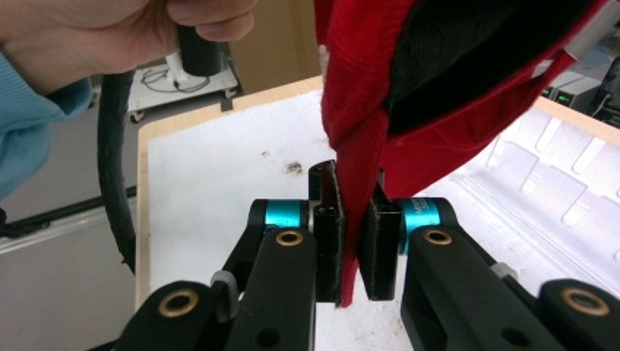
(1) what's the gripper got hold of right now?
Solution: it's pinching a piece of red fabric between its jaws.
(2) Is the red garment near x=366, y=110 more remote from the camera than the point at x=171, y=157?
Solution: no
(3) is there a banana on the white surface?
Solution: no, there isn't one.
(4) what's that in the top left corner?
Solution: it's a person's hand and forearm in a light blue sleeve.
